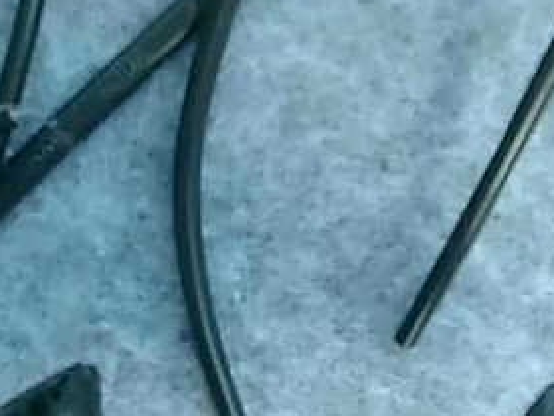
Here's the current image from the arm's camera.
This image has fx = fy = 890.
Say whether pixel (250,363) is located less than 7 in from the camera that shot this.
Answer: Yes.
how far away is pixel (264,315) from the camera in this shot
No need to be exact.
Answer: About 5 in.
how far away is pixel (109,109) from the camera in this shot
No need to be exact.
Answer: Maybe 5 in.
